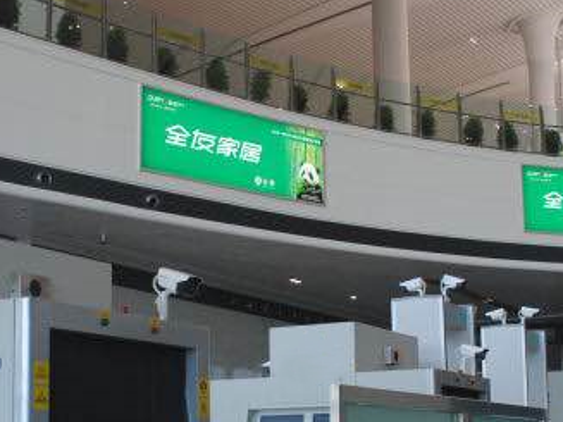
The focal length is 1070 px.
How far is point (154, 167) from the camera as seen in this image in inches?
615

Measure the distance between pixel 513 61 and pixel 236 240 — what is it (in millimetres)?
16139

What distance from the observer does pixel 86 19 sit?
15374 millimetres

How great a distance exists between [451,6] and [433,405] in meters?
20.7

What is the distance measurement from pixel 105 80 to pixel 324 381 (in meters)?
7.19

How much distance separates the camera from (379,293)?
939 inches

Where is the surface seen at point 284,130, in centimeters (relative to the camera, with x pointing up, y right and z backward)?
(133, 5, -1788)

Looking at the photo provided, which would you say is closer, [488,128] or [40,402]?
[40,402]

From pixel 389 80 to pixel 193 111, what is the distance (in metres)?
5.72

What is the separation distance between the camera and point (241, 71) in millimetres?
17729

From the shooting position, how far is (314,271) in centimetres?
2089

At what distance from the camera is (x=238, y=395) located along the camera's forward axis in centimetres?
954

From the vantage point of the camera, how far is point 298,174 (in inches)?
703

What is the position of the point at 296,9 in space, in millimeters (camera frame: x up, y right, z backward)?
(4908, 358, -26714)

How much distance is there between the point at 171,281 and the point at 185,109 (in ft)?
33.0

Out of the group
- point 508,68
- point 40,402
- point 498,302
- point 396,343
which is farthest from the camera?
point 508,68

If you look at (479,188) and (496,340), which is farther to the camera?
(479,188)

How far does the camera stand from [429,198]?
779 inches

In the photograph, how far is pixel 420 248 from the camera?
19.6m

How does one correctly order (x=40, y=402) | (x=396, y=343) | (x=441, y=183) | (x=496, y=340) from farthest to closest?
(x=441, y=183) > (x=496, y=340) > (x=396, y=343) > (x=40, y=402)

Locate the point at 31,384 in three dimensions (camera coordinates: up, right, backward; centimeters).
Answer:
(-85, -122, -513)

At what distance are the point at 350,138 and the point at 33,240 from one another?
19.0 ft

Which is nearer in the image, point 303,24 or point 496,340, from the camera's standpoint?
point 496,340
